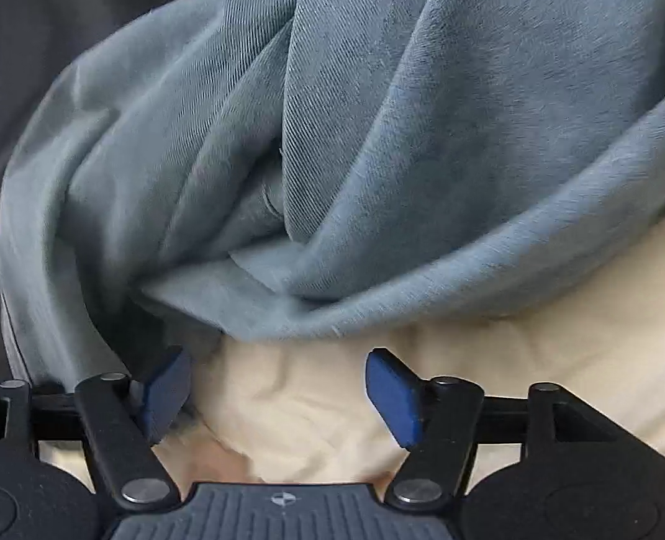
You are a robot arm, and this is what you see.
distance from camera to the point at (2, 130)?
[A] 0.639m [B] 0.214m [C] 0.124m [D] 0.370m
[D]
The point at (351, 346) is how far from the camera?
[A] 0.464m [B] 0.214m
[B]
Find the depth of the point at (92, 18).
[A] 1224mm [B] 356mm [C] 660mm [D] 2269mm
[B]
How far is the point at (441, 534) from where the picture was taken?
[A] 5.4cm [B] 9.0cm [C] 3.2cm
[A]
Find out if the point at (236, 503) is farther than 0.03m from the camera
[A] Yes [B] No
[A]
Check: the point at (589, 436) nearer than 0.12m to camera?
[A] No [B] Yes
[B]
